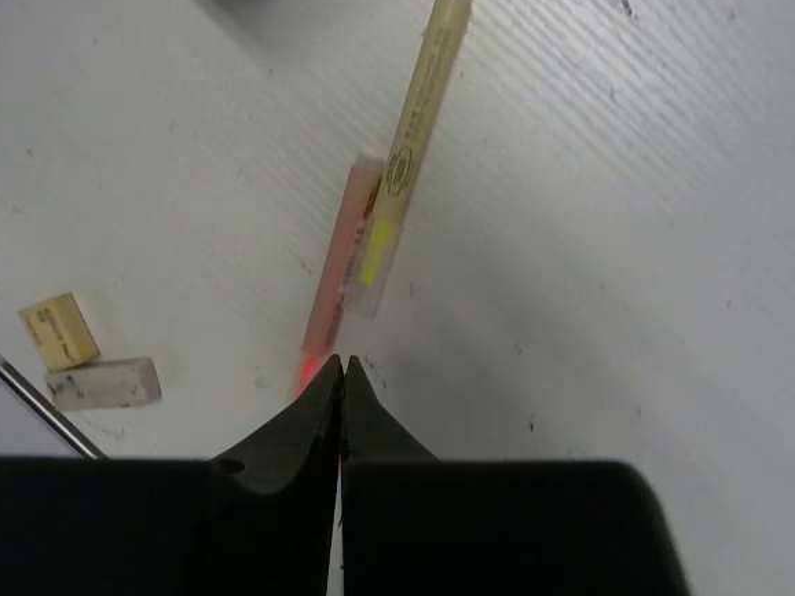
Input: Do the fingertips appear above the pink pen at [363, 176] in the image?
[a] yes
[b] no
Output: b
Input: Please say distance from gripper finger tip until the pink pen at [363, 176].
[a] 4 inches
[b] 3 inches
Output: b
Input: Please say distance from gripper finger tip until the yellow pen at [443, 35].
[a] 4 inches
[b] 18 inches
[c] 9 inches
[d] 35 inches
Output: a
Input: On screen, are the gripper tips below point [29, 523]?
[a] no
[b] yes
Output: a
